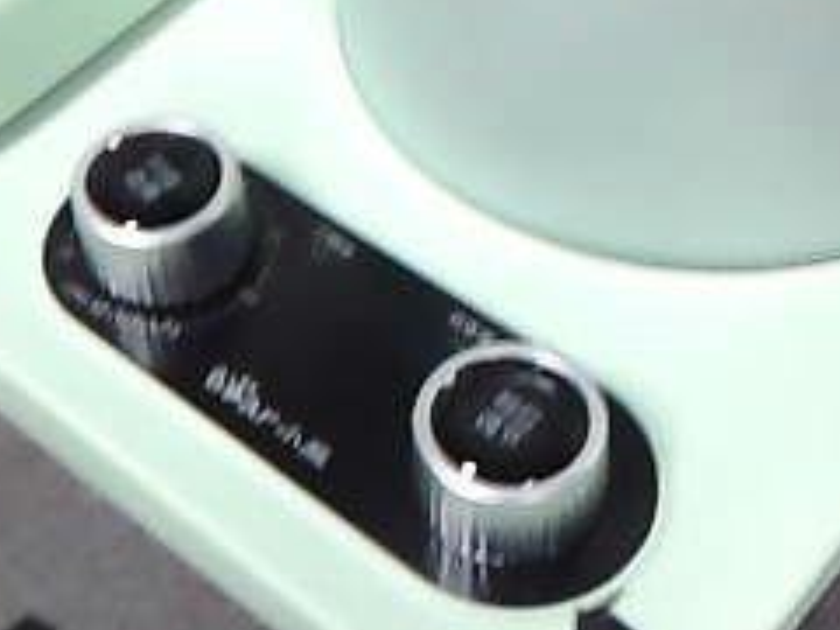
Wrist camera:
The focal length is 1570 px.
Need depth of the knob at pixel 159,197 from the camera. 301 mm
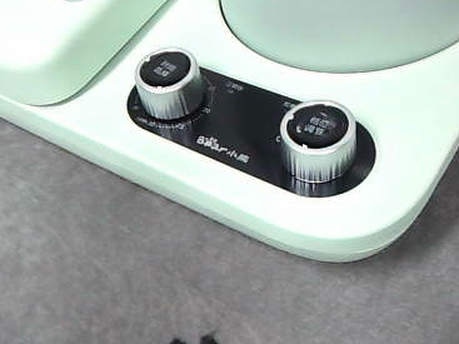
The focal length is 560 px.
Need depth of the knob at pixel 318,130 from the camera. 249 mm
